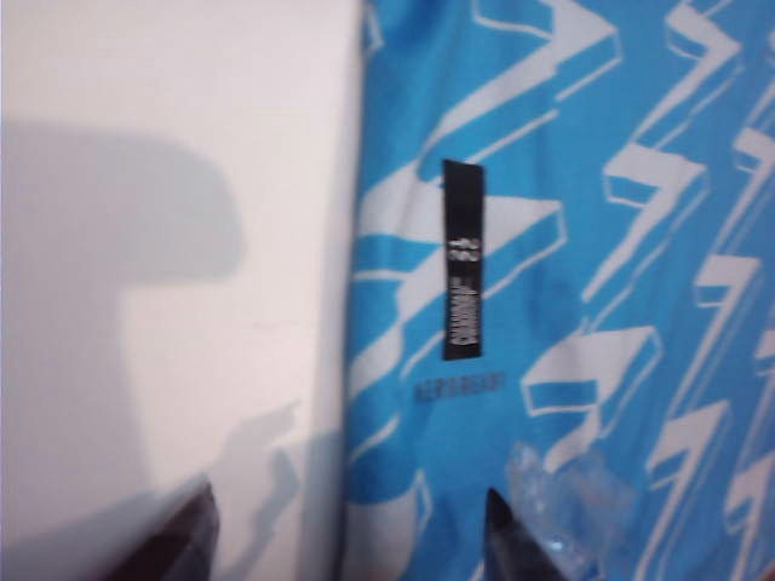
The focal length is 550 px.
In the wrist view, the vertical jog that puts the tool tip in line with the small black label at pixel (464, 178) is 3.3 cm up.
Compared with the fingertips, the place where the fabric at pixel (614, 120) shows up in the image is higher.
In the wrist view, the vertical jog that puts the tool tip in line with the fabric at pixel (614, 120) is 3.6 cm up.
